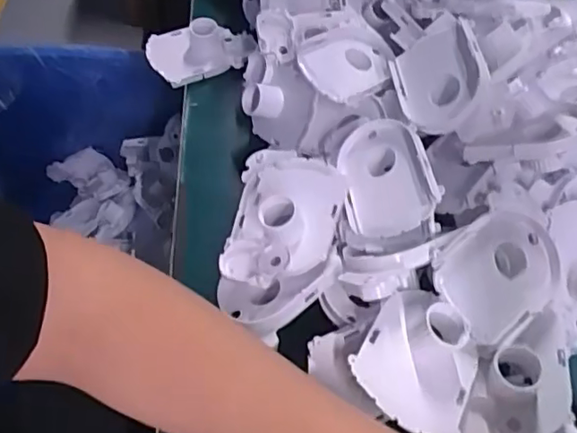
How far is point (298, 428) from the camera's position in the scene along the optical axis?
29.3cm

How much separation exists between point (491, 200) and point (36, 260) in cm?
28.4

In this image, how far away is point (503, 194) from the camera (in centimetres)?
39.7

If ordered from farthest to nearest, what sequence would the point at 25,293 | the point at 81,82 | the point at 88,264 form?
the point at 81,82 → the point at 88,264 → the point at 25,293

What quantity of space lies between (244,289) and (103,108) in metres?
0.485

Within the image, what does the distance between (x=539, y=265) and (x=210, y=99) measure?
308mm

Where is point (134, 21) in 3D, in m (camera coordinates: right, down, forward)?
(-0.452, -0.572, 1.619)

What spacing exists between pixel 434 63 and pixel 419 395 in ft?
0.756

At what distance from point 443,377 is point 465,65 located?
20.8 cm

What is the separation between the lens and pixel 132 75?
0.723 m

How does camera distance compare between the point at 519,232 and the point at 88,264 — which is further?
the point at 519,232

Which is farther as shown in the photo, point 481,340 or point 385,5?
point 385,5

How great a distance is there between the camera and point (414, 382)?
13.71 inches

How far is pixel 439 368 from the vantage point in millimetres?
347

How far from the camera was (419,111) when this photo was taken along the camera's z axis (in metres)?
0.421

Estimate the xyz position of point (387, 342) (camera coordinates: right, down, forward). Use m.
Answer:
(0.058, 0.073, 0.357)

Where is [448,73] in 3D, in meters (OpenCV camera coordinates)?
(0.114, -0.103, 0.413)

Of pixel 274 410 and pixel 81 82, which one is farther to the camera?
pixel 81 82

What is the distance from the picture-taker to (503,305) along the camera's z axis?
0.374 metres

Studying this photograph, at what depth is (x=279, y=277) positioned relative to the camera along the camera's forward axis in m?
0.395

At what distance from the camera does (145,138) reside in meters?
0.824

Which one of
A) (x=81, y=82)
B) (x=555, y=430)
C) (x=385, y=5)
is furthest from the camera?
(x=81, y=82)

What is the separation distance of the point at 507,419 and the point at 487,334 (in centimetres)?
4.7
